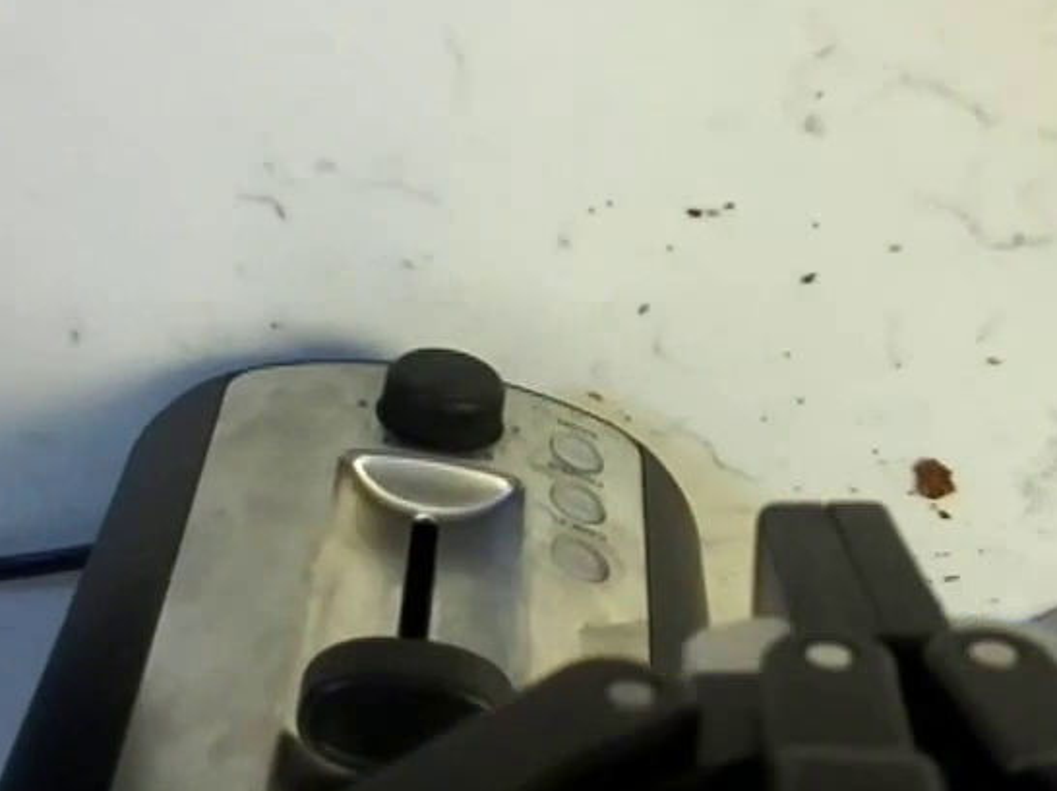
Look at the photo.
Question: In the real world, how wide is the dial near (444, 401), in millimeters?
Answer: Around 27 mm.

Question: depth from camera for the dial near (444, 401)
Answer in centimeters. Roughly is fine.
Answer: Around 32 cm.

